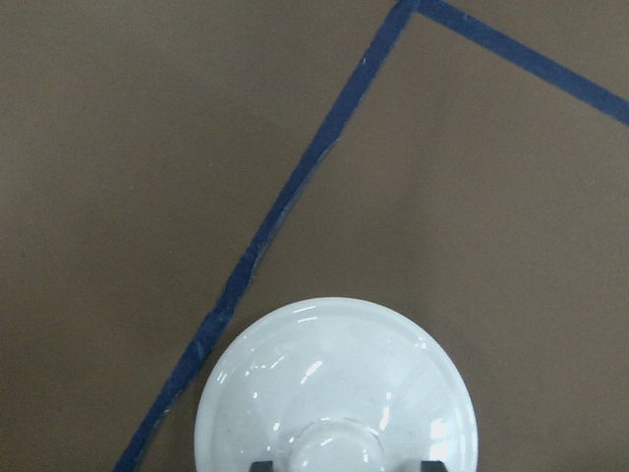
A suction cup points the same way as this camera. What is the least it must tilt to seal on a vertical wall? roughly 84 deg
